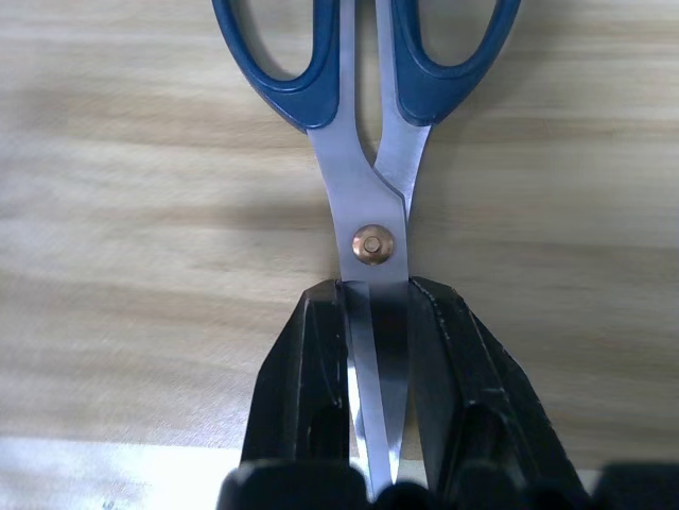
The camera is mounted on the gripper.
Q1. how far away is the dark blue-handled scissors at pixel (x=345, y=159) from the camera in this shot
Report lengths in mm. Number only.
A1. 101

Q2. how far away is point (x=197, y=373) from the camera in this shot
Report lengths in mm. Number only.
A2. 115

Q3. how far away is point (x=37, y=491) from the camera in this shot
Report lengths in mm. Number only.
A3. 119

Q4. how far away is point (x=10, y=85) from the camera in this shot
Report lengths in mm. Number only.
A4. 116

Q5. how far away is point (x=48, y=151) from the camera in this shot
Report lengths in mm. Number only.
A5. 116

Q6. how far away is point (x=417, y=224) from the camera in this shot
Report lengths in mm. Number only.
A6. 107

